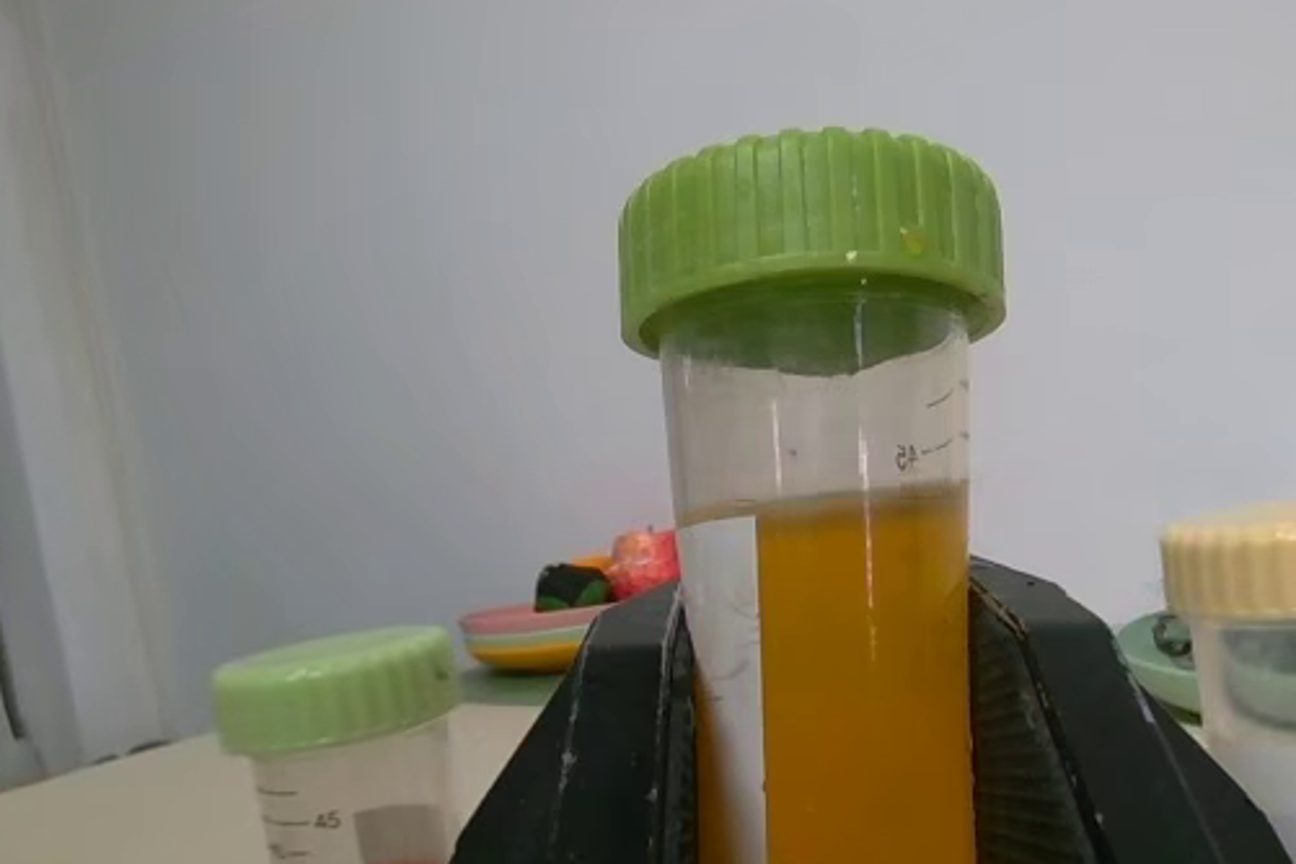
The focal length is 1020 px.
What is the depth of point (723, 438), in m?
0.08
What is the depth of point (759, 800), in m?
0.08
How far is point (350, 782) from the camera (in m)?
0.14
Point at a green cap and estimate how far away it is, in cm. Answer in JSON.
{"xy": [834, 203], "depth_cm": 7.1}
